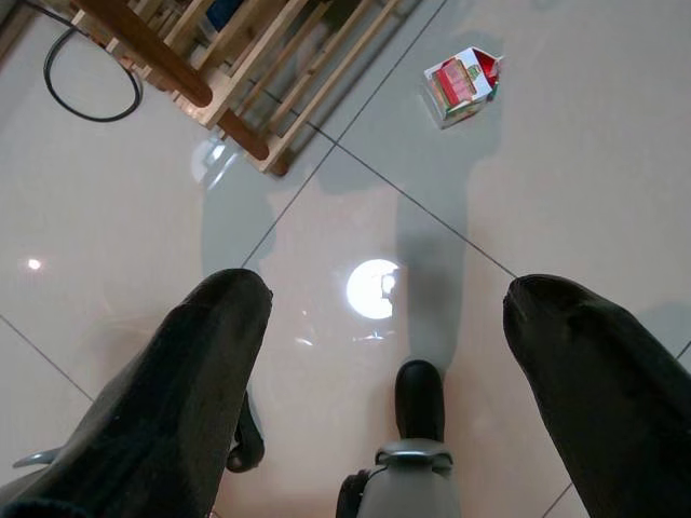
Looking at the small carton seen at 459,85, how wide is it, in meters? 0.111
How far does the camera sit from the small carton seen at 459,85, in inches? 23.6
